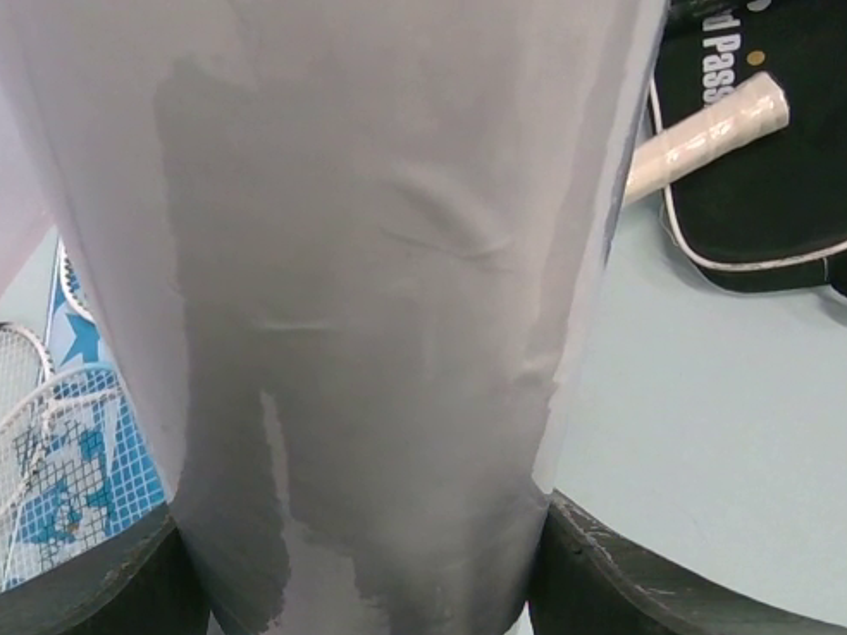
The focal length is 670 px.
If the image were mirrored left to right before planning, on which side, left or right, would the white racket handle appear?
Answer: Left.
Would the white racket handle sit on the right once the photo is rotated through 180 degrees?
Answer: No.
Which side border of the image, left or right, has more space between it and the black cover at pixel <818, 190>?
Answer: Left.
